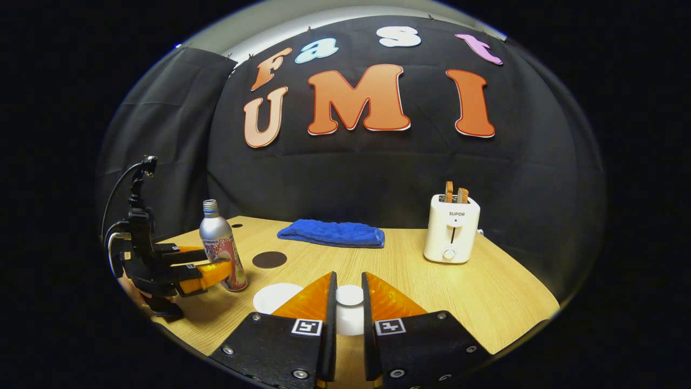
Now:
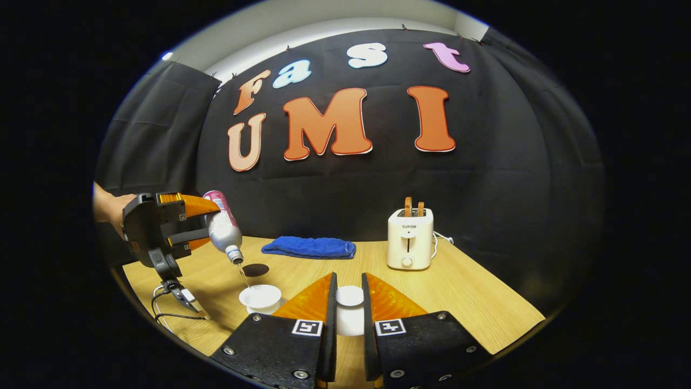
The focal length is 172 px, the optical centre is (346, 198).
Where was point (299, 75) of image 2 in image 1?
[325, 51]
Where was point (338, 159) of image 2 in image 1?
[371, 136]
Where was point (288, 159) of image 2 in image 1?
[313, 133]
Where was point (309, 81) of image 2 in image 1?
[336, 56]
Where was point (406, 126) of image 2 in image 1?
[445, 107]
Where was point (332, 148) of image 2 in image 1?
[364, 123]
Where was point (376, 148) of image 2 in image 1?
[413, 126]
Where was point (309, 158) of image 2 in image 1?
[337, 133]
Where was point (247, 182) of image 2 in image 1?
[264, 159]
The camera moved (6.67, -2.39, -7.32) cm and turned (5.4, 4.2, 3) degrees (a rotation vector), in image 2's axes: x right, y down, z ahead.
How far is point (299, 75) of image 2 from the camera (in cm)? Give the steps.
In image 1: (325, 51)
Lens distortion: too large to triangulate
Depth by eye ~ 70.1 cm
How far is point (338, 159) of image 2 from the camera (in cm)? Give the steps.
In image 1: (371, 136)
Lens distortion: too large to triangulate
Depth by eye ~ 68.5 cm
